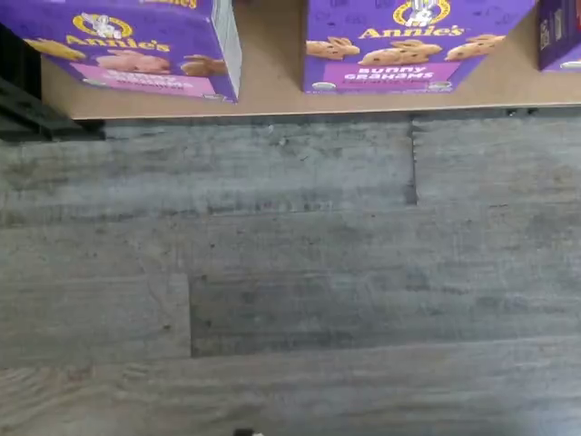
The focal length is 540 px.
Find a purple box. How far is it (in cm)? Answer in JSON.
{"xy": [368, 45], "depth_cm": 38.5}
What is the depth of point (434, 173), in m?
0.573
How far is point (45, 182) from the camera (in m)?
0.569
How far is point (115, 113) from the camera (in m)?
0.501
